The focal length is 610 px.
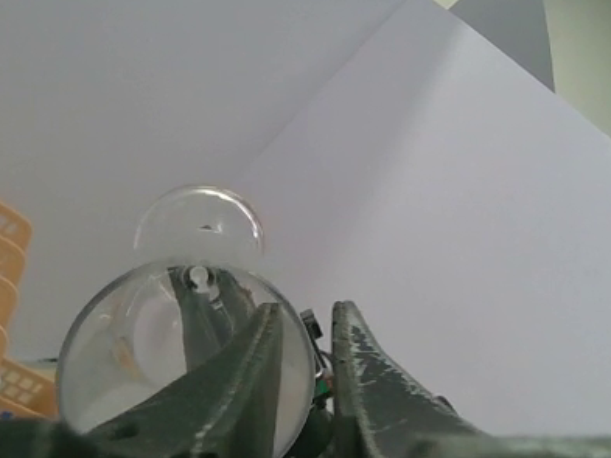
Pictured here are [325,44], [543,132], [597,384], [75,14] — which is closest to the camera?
[75,14]

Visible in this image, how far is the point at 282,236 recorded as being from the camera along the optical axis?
3.395 feet

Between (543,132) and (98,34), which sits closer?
(98,34)

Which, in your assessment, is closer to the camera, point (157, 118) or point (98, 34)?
point (98, 34)

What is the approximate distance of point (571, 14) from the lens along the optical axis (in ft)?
7.185

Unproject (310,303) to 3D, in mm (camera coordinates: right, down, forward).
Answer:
(9, 121, 997)

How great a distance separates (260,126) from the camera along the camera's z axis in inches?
40.44

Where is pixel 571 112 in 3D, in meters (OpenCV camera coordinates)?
(0.412, -0.181, 0.907)

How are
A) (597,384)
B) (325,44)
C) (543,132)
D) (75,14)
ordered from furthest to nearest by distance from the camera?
(325,44), (543,132), (597,384), (75,14)

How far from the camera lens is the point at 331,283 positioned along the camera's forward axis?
0.989 meters

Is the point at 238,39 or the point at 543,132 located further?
the point at 543,132

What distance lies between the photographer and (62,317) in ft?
3.441

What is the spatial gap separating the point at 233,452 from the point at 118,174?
866 mm

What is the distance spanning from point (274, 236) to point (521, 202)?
0.409 m

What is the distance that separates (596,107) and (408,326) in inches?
61.10

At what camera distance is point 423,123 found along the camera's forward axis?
3.222 feet

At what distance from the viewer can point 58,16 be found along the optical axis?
657 millimetres

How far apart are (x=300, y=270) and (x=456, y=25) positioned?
48.4cm

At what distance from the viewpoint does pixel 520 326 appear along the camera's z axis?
885 mm

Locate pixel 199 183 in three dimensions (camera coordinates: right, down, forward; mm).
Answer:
(-177, -77, 1030)

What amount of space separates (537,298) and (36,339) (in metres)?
0.817

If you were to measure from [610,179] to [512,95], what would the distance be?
19.8 cm

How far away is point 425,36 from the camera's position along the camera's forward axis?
39.38 inches
